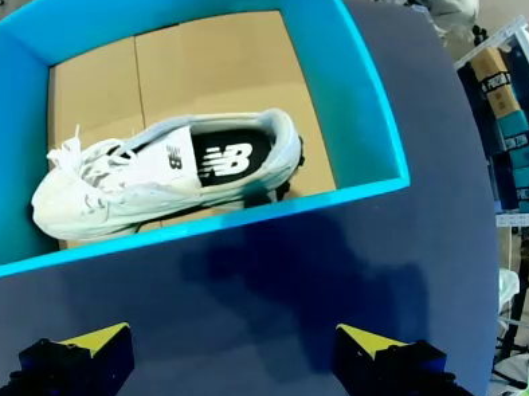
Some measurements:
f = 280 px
Could you tell me whether the shoe @ (189,164) would fit into a gap 60 millimetres wide? No
Judging from the image, how far is the black insole @ (228,155) from the shoe @ (189,164) in millimetres? Use a full sentence. From the black insole @ (228,155) to the shoe @ (189,164) it is 70 millimetres.
How much distance separates the camera from the black insole @ (228,155) in millimetres? Use a full sentence. The black insole @ (228,155) is at a depth of 274 millimetres.
How far into the scene is the shoe @ (189,164), counting from the camera in millimetres? Use a full sentence. The distance from the camera to the shoe @ (189,164) is 214 millimetres.
